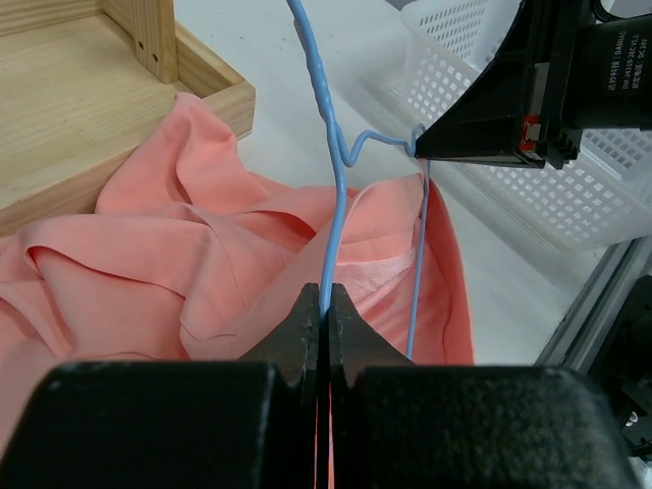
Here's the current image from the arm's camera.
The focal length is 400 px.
| the skirt at (154, 256) distance to camera (centimeters) | 23.4 |
| the skirt at (154, 256) distance from the point at (475, 217) (centimeters) | 32.5 |
| farther object (the point at (475, 217) | the point at (611, 53)) | point at (475, 217) |
